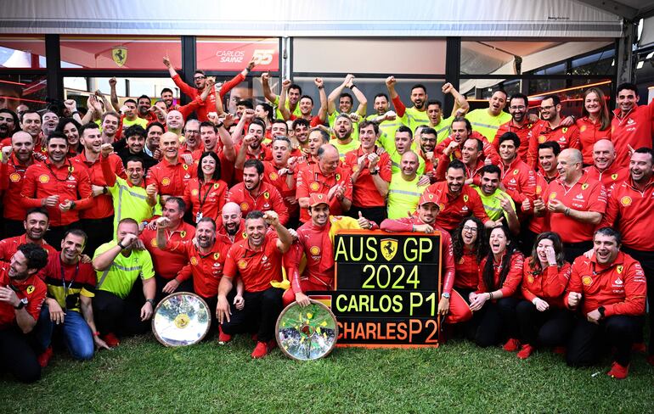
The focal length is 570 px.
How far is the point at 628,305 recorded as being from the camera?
5273mm

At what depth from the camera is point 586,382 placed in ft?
16.9

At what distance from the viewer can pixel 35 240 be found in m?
5.67

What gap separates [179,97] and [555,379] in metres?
9.33

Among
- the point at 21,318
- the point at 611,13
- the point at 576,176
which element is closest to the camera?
the point at 21,318

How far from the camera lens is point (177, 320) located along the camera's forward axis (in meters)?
5.90

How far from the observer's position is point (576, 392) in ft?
16.2

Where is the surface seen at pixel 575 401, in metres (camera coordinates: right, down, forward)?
(2.10, 1.64, 4.78)

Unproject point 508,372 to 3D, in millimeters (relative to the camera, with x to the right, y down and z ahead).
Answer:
(1703, 1559, 5316)

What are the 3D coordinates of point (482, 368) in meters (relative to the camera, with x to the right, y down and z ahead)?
(1.48, 1.54, 5.39)

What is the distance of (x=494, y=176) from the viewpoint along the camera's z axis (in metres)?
6.41

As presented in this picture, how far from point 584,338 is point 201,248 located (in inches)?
156

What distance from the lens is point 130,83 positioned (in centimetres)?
1187

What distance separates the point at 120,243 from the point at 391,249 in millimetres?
2816

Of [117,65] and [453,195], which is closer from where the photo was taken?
[453,195]

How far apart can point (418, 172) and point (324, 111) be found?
255 cm

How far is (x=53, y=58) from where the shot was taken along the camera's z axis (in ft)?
38.9

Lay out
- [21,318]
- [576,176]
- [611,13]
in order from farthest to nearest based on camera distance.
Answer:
[611,13], [576,176], [21,318]

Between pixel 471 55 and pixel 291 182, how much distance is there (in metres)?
6.32

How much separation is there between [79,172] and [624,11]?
33.8ft

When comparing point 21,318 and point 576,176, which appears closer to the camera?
point 21,318

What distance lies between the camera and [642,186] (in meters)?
5.81

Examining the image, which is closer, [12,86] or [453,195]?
[453,195]
